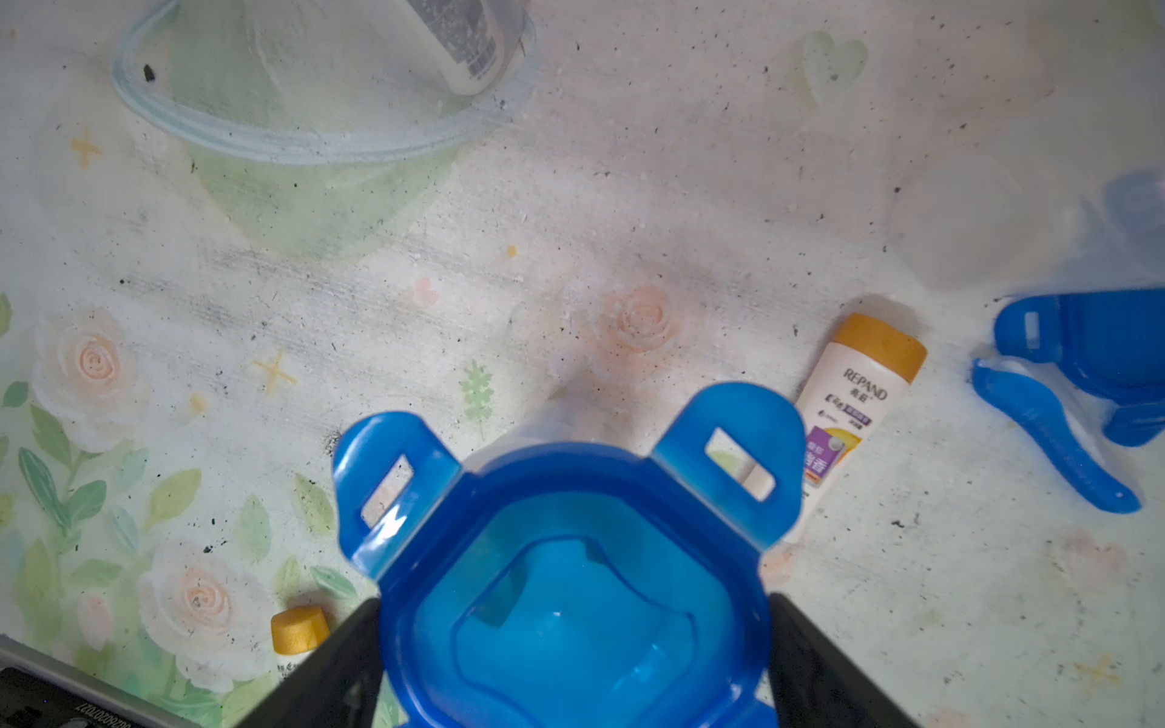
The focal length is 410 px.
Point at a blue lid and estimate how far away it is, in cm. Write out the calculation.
Location: (564, 569)
Edge pixels: (353, 562), (759, 554)
Apparent size = sqrt((759 - 353)^2 + (562 - 554)^2) = 406 px
Real size: about 8.7 cm
Distance = focal length * real size / apparent size = 410 * 8.7 / 406 = 8.8 cm
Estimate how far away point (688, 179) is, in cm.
23.2
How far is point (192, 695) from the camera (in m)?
0.311
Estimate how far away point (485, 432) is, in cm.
26.2
